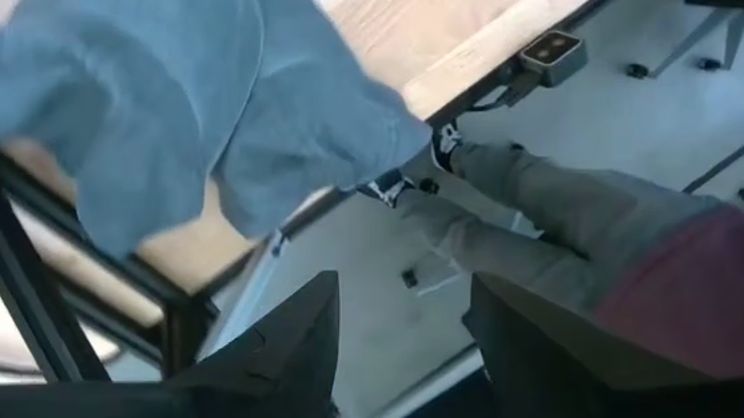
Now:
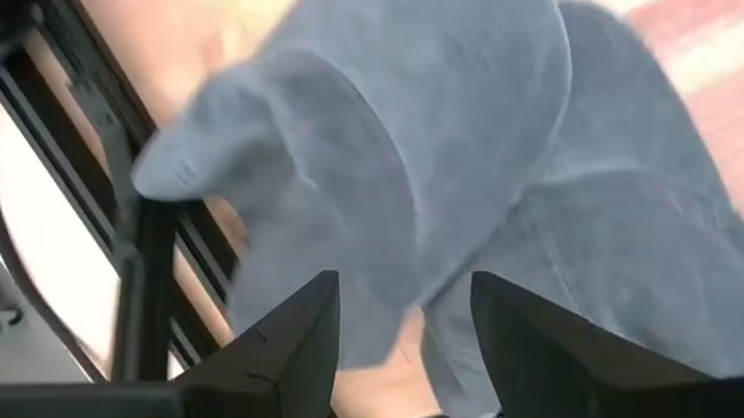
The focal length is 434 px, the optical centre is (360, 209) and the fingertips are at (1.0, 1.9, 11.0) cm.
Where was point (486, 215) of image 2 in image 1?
[236, 101]
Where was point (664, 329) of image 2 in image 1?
[340, 141]
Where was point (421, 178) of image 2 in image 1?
[190, 86]
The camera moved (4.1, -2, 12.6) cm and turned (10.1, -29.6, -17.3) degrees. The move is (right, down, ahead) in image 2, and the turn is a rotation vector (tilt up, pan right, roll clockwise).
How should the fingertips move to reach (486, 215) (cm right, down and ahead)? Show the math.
Same point in image 1: (236, 101)
Lens distortion: small, but the shift is too small to rely on once the turn is undone
Estimated depth ~ 18.2 cm
Right of the camera = (x - centre x) * depth / focal length = (486 - 360) * 18.2 / 434 = 5.3 cm
Down from the camera = (y - centre y) * depth / focal length = (215 - 209) * 18.2 / 434 = 0.3 cm
From the fingertips = (right, down, depth) - fingertips = (5.3, 0.3, 18.2) - (1.0, 1.9, 11.0) = (4.3, -1.6, 7.2) cm
If I closed now, would that point be between the fingertips? no
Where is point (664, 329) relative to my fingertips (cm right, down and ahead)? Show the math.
Same point in image 1: (340, 141)
Lens distortion: small
Corrected for the turn = (340, 141) rotated by (-10.1, 29.6, 17.3) degrees = (589, 249)
Disparity in y = 249 - 329 = -80 px
Pixels from centre = 249 - 209 = 40 px
Depth = (focal length * move down - pixels from centre * move ahead) / disparity = (434 * (-2) - 40 * 12.6) / (-80) = (-868 - 504) / (-80) = -1372 / (-80) = 17.1 cm
Right of the camera ~ 12.2 cm
Down from the camera ~ 4.8 cm
From the fingertips = (right, down, depth) - fingertips = (12.2, 4.8, 17.1) - (1.0, 1.9, 11.0) = (11.2, 2.9, 6.1) cm
If I closed now, would that point be between the fingertips? no
